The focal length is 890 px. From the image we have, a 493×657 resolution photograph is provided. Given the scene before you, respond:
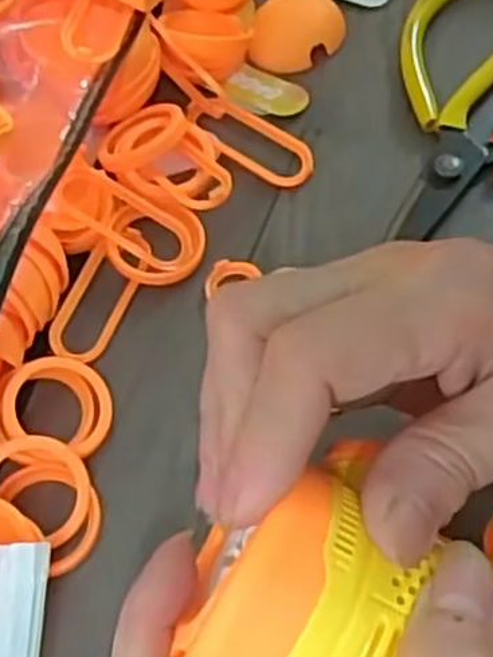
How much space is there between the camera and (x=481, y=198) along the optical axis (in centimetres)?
32.8

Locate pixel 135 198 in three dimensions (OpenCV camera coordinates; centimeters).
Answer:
(-4.0, -4.7, 31.8)

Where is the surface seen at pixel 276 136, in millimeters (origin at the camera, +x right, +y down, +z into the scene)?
(11, -72, 339)

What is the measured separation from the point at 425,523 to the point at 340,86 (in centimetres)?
21.6

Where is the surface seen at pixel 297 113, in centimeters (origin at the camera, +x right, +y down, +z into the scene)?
(1.9, -8.2, 34.5)

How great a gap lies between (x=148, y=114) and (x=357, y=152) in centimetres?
8.0

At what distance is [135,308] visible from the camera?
308mm

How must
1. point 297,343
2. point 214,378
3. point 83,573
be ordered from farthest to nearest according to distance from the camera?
1. point 83,573
2. point 214,378
3. point 297,343

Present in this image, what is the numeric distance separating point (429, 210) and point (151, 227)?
0.324ft

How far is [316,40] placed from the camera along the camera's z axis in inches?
14.18

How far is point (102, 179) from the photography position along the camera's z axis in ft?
1.038

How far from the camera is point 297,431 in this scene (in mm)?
186

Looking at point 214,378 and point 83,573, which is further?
point 83,573

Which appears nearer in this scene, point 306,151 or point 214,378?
point 214,378

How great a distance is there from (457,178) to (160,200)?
106 millimetres

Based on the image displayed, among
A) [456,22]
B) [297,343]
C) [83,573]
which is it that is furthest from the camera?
[456,22]

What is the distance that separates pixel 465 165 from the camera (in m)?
0.327

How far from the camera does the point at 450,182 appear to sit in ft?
1.057

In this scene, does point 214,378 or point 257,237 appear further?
point 257,237

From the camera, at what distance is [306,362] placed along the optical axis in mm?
185

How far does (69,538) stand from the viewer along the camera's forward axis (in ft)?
0.877

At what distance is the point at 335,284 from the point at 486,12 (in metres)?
0.225

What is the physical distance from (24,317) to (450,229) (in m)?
0.152
